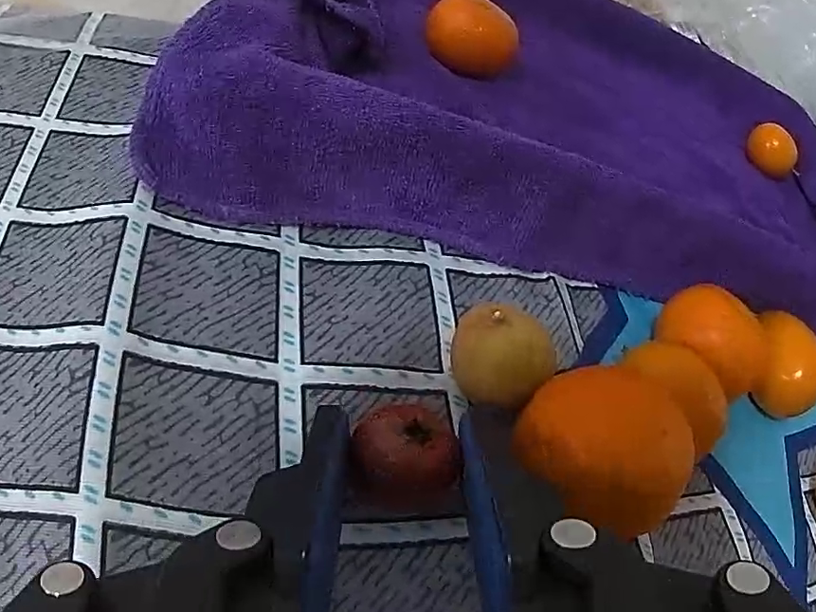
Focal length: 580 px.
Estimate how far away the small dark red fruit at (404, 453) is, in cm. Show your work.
Actual size ≈ 2.1 cm
Edge pixels: (392, 398), (415, 498)
Apparent size = √((415 − 392)² + (498 − 398)²) = 103 px
Depth = focal length × actual size ÷ apparent size = 580 × 2.1 ÷ 103 = 11.8 cm
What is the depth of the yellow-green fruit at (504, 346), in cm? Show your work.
Actual size ≈ 2.5 cm
Edge pixels: (459, 393), (534, 317)
Apparent size = √((534 − 459)² + (393 − 317)²) = 107 px
Depth = focal length × actual size ÷ apparent size = 580 × 2.5 ÷ 107 = 13.6 cm
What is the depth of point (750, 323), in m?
0.16
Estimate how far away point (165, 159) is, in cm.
14.7
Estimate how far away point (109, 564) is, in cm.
9.1
